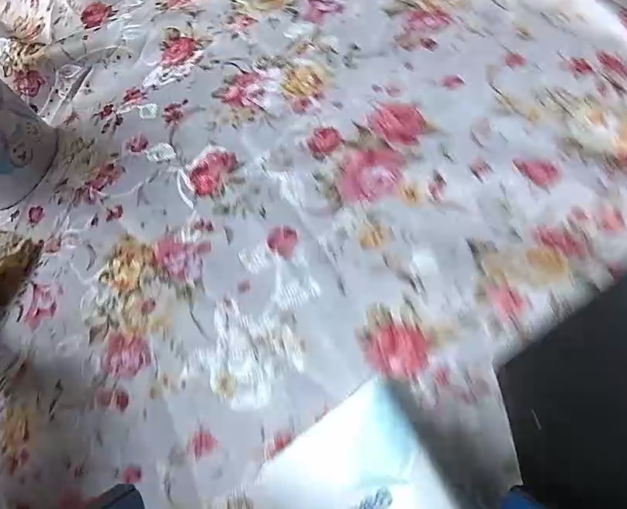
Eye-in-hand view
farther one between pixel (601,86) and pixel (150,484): Pixel (601,86)
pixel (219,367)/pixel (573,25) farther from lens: Pixel (573,25)
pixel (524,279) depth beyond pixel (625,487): 0.075 m
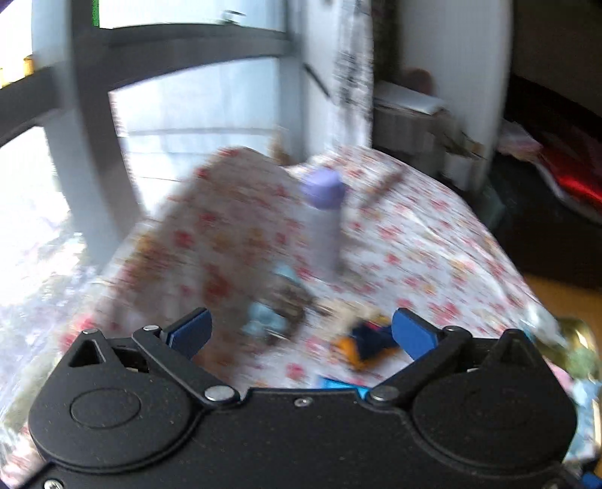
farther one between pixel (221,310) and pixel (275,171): Pixel (275,171)
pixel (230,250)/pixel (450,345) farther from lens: Pixel (230,250)
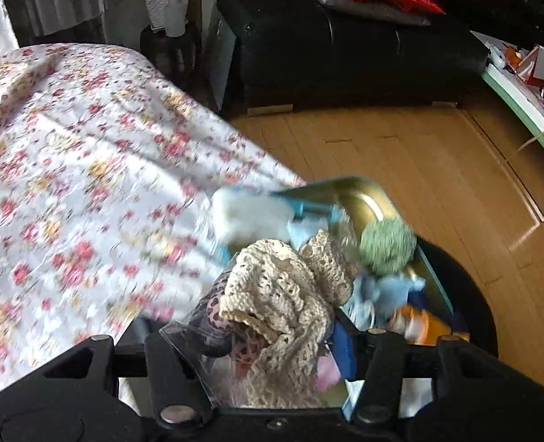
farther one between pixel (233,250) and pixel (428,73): Pixel (428,73)
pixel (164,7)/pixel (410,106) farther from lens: Pixel (410,106)
